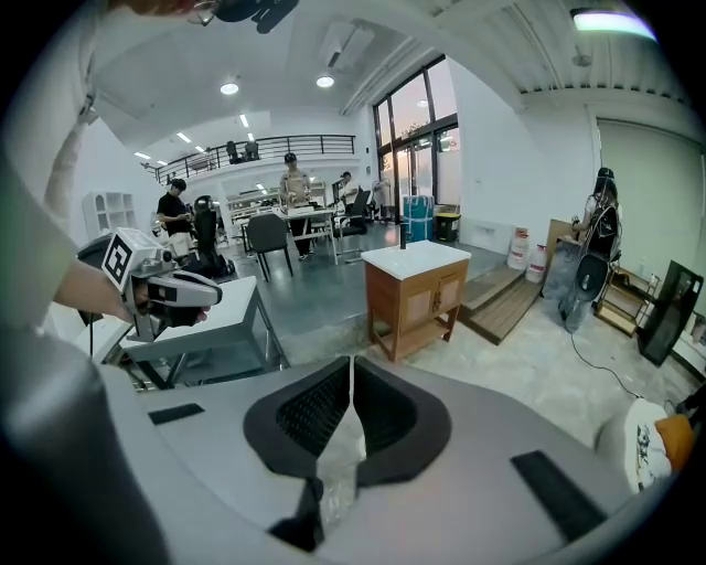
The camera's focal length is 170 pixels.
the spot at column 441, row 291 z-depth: 0.94 m
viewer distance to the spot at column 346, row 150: 5.63 m
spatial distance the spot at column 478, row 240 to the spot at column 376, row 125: 5.41 m
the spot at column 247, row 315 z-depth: 0.61 m
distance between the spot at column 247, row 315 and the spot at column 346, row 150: 7.23 m
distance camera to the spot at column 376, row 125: 4.71 m
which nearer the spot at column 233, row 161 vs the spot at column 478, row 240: the spot at column 478, row 240
